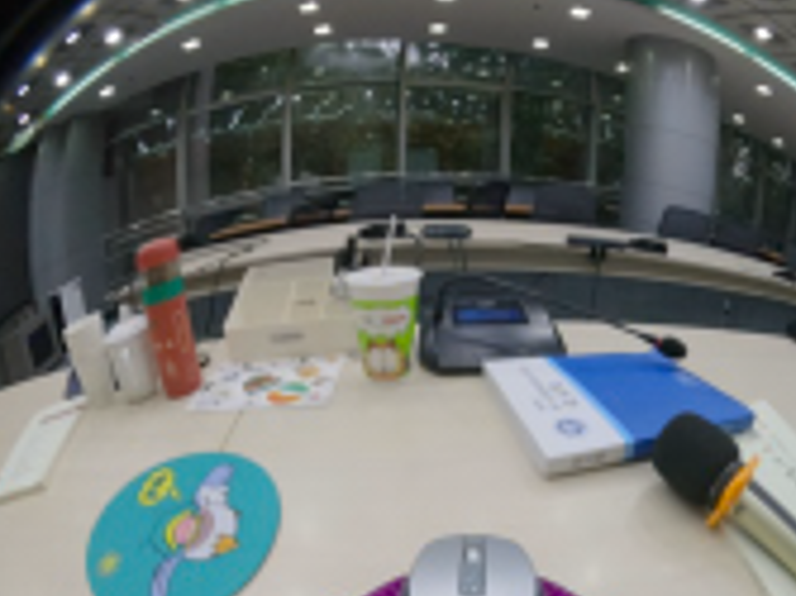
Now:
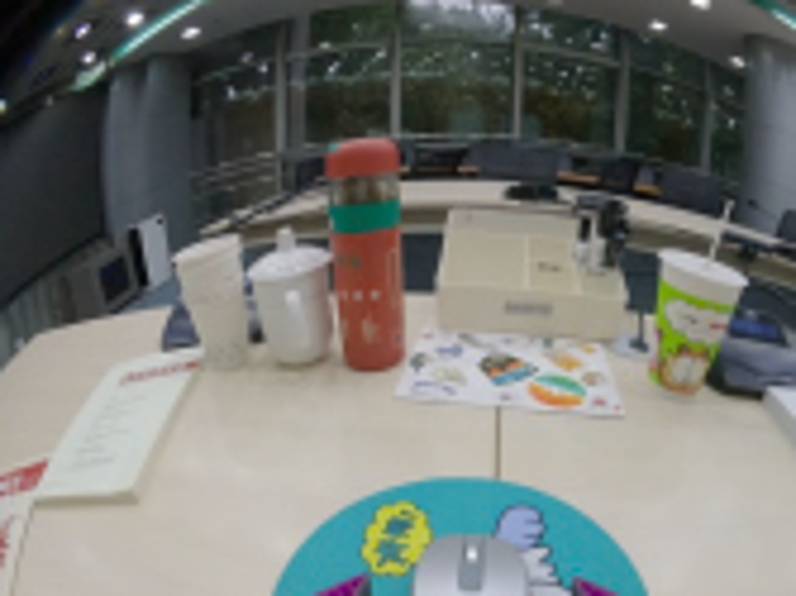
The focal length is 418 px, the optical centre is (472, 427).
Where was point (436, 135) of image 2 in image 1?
[334, 178]
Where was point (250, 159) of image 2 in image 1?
[159, 217]
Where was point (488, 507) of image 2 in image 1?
[207, 467]
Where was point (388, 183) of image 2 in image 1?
[175, 265]
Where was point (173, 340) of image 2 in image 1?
[72, 391]
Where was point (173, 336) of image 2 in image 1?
[72, 387]
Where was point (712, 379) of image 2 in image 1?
[426, 364]
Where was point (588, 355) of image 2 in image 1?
[329, 363]
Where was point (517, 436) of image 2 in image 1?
[245, 426]
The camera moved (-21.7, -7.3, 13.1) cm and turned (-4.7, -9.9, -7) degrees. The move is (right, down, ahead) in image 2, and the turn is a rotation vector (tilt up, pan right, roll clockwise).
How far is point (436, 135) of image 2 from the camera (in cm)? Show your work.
In image 1: (334, 178)
Lens distortion: too large to triangulate
Depth by eye: about 383.0 cm
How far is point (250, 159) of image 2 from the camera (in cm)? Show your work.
In image 1: (159, 217)
Lens distortion: too large to triangulate
Depth by eye: about 353.6 cm
